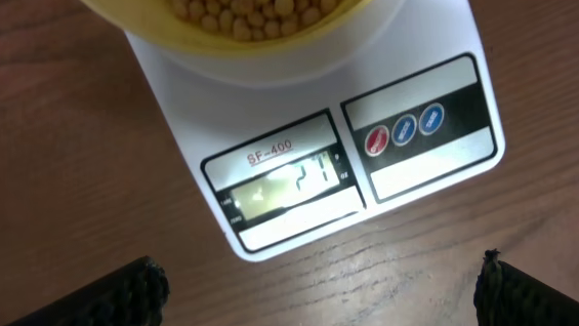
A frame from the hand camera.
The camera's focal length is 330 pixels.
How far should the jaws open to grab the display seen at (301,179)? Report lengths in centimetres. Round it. 2 cm
